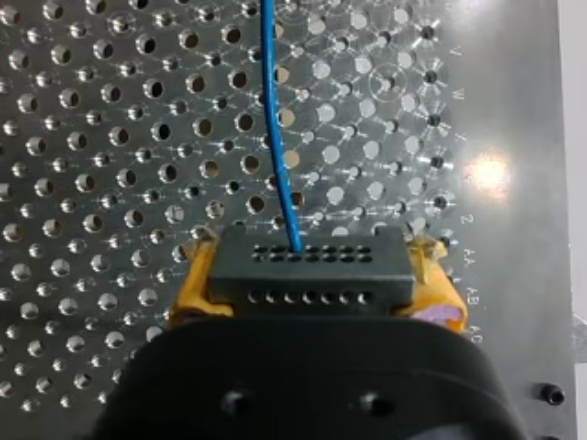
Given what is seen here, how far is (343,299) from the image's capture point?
112 millimetres

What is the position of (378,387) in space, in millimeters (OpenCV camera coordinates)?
(12, 23, 74)

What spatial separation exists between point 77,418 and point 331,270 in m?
0.236

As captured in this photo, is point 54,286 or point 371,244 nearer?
point 371,244

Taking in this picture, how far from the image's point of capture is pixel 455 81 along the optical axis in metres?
0.265

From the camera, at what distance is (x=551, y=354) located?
0.280 meters

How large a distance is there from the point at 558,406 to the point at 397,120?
6.75 inches

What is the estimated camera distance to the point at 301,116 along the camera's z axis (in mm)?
269

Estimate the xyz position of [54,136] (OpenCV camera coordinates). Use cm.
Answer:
(-11.6, -4.0, 27.2)

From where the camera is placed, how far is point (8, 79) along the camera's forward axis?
269mm

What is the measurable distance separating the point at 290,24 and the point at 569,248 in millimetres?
176

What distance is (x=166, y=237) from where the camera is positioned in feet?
0.910

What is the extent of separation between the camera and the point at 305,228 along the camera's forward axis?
0.276m

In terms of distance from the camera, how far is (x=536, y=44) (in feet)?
0.858

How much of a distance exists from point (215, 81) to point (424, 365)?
0.708 ft

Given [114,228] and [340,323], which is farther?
[114,228]

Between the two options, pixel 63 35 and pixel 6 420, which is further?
pixel 6 420
